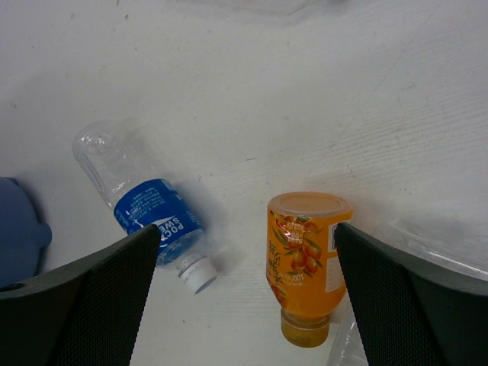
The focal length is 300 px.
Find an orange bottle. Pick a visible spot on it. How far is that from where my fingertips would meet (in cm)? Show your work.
Where the fingertips would meet: at (247, 223), depth ~ 14.9 cm
Orange bottle: at (303, 274), depth ~ 20.5 cm
Forward = object depth - fingertip depth = 20.5 - 14.9 = 5.6 cm
Right of the fingertips ~ 3.8 cm
Down from the fingertips ~ 4.1 cm
Total distance = sqrt(forward**2 + right**2 + down**2) = sqrt(5.6**2 + 3.8**2 + 4.1**2) = 7.9 cm
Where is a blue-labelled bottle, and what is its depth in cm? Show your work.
Position in the image: (141, 201)
Edges: (122, 226), (171, 186)
Size in pixels = sqrt((171 - 122)**2 + (226 - 186)**2) = 63 px
Physical size ~ 6.1 cm
Depth = focal length * physical size / size in pixels = 300 * 6.1 / 63 = 29.0 cm
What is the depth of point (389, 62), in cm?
24.3
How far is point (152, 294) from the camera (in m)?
0.353
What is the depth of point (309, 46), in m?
0.271
